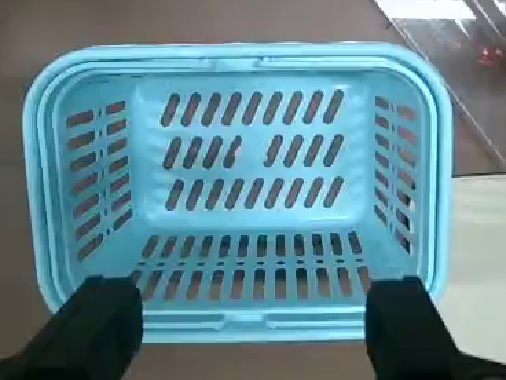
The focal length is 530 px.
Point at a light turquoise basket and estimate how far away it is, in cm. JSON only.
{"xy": [259, 179], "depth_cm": 58.4}
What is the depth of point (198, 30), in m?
0.562
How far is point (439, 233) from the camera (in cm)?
41.2
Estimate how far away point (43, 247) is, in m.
0.407
